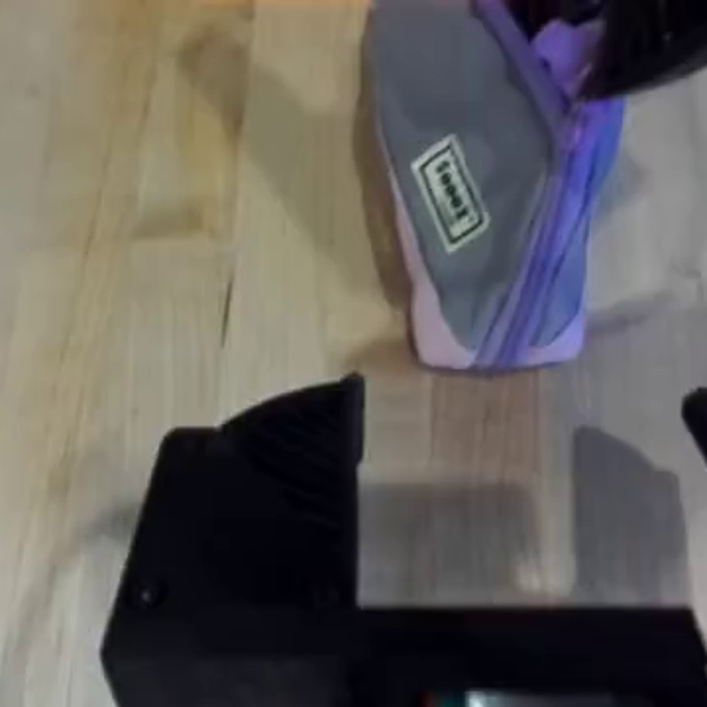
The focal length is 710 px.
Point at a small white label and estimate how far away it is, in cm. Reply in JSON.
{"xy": [446, 185], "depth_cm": 26.8}
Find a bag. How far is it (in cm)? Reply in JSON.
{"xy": [499, 148], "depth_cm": 24.7}
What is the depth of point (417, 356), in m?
0.307
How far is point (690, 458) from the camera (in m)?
0.297
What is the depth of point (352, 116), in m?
0.346
